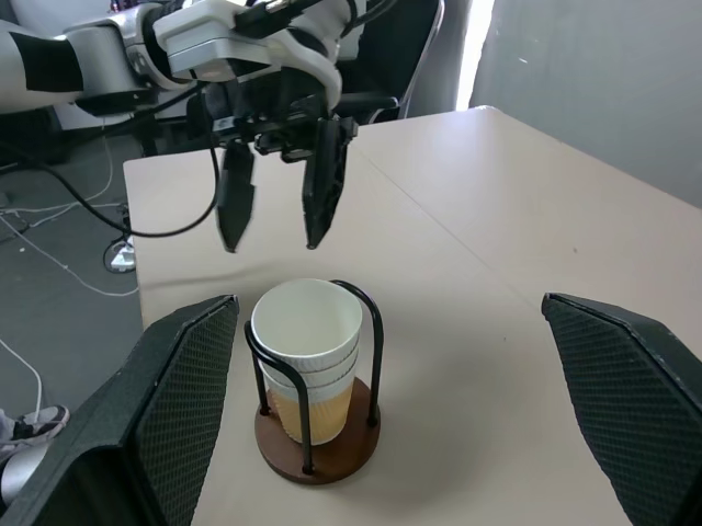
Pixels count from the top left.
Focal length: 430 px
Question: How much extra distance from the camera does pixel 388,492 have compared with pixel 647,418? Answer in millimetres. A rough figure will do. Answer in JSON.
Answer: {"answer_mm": 242}

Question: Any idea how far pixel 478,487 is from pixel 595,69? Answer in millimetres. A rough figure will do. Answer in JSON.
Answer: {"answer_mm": 900}

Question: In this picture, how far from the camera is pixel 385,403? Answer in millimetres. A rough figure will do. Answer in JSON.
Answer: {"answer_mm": 364}

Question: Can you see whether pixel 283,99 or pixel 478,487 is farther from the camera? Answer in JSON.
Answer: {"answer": "pixel 478,487"}

